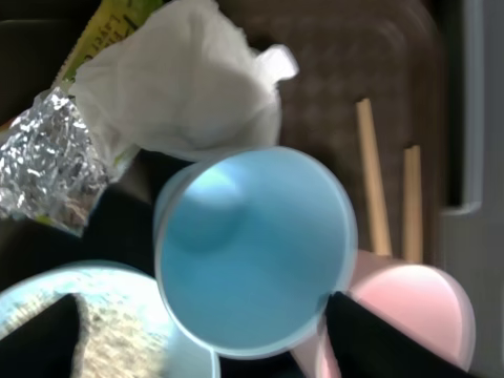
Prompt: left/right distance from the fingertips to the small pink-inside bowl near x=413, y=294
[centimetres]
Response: 9.5cm right

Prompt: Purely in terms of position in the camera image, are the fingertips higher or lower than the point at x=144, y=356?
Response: higher

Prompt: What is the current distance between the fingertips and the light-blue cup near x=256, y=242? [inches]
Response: approximately 3.0in

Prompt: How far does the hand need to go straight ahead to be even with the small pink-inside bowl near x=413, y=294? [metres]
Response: approximately 0.045m

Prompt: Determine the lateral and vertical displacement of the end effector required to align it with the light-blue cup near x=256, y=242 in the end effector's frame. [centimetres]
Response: 2.6cm right and 2.4cm down

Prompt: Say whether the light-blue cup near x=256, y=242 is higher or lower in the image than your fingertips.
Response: higher

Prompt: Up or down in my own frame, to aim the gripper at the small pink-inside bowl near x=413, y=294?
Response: down

